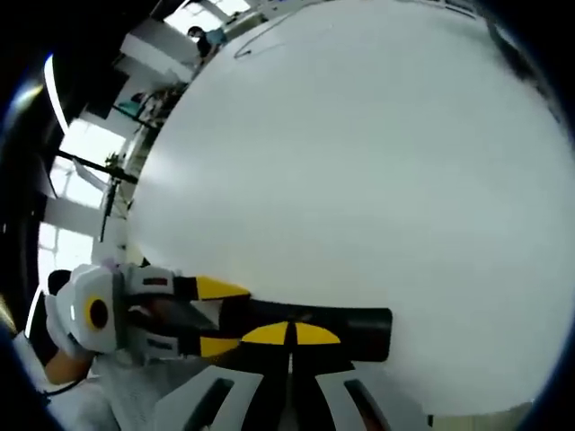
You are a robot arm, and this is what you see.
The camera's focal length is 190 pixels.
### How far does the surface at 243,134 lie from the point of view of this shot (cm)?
23.9

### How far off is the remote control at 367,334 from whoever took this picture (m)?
0.105

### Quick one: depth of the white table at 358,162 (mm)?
148

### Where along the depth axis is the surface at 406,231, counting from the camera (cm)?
11.9

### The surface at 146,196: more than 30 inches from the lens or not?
no

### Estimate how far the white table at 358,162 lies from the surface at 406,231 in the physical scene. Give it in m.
0.071

